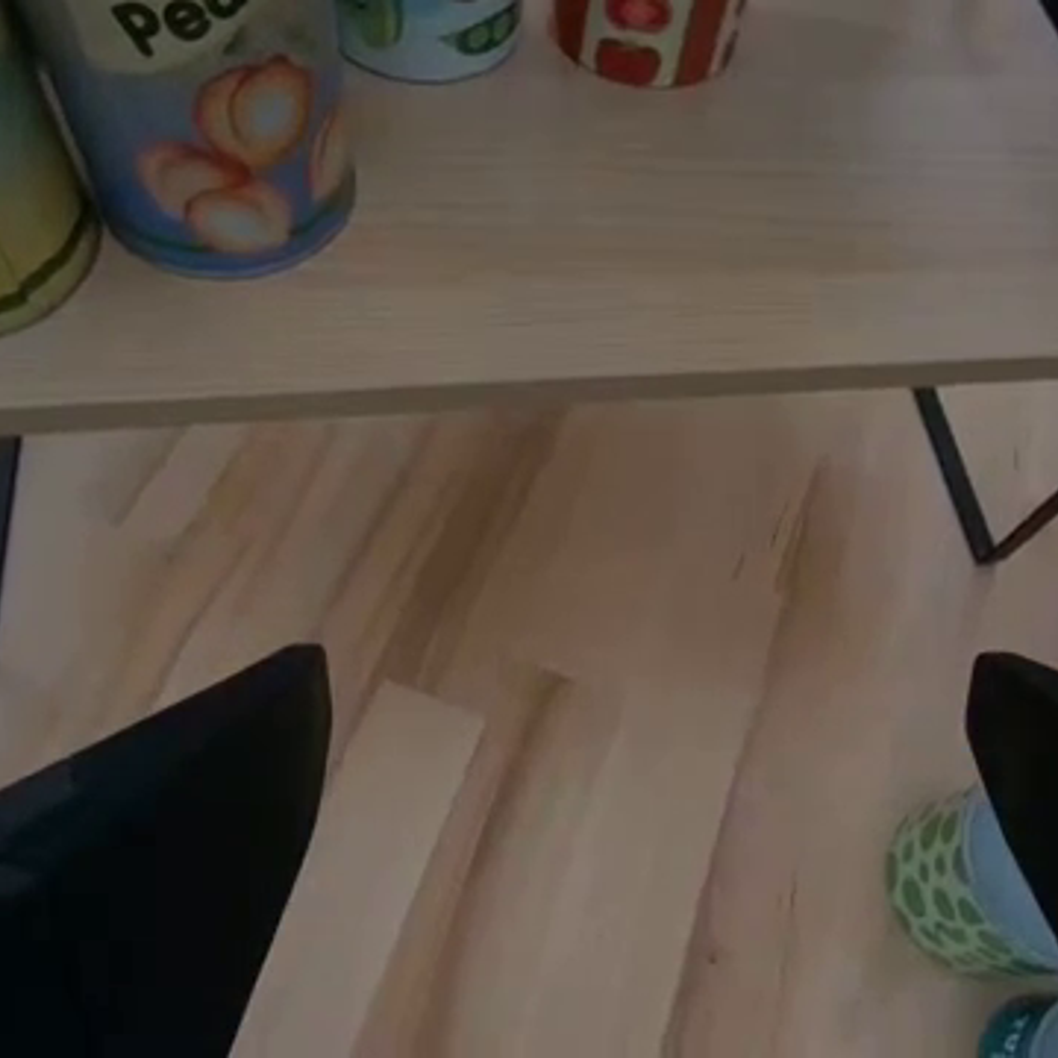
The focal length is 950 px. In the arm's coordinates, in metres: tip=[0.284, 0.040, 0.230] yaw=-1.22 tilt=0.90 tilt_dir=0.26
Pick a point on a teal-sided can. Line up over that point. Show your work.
Teal-sided can: at (198, 77)
Where the gripper would land: (529, 969)
Offset right in the picture ≈ -0.089 m
Offset up in the picture ≈ 0.142 m
Picture right, in the arm's axes = (cos(yaw), sin(yaw)) = (cos(-1.22), sin(-1.22)) = (0.344, -0.939)
Picture up, in the arm's axes = (-sin(yaw), cos(yaw)) = (0.939, 0.344)
Move = offset right × picture right + offset up × picture up = -0.089 × (0.344, -0.939) + 0.142 × (0.939, 0.344) = (0.103, 0.132) m
Goal = tip + move = (0.284, 0.040) + (0.103, 0.132) = (0.387, 0.172) m
Distance to move = √(0.103² + 0.132²) = 0.167 m
Lined up before the move (within 0.02 m)? 0.167 ≥ 0.02, so no
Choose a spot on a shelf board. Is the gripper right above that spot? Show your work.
Shelf board: at (856, 218)
Where the gripper would land: (529, 969)
Offset right in the picture ≈ 0.081 m
Offset up in the picture ≈ 0.190 m
Picture right, in the arm's axes = (cos(yaw), sin(yaw)) = (cos(-1.22), sin(-1.22)) = (0.344, -0.939)
Picture up, in the arm's axes = (-sin(yaw), cos(yaw)) = (0.939, 0.344)
Move = offset right × picture right + offset up × picture up = 0.081 × (0.344, -0.939) + 0.190 × (0.939, 0.344) = (0.206, -0.011) m
Goal = tip + move = (0.284, 0.040) + (0.206, -0.011) = (0.490, 0.029) m
Distance to move = √(0.206² + (-0.011)²) = 0.206 m
Lined up (within 0.02 m)? 0.206 ≥ 0.02, so no
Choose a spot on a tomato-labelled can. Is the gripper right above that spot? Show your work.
Tomato-labelled can: at (674, 54)
Where the gripper would land: (529, 969)
Offset right in the picture ≈ 0.024 m
Offset up in the picture ≈ 0.241 m
Picture right, in the arm's axes = (cos(yaw), sin(yaw)) = (cos(-1.22), sin(-1.22)) = (0.344, -0.939)
Picture up, in the arm's axes = (-sin(yaw), cos(yaw)) = (0.939, 0.344)
Move = offset right × picture right + offset up × picture up = 0.024 × (0.344, -0.939) + 0.241 × (0.939, 0.344) = (0.235, 0.060) m
Goal = tip + move = (0.284, 0.040) + (0.235, 0.060) = (0.519, 0.100) m
Distance to move = √(0.235² + 0.060²) = 0.243 m
Lined up (within 0.02 m)? 0.243 ≥ 0.02, so no
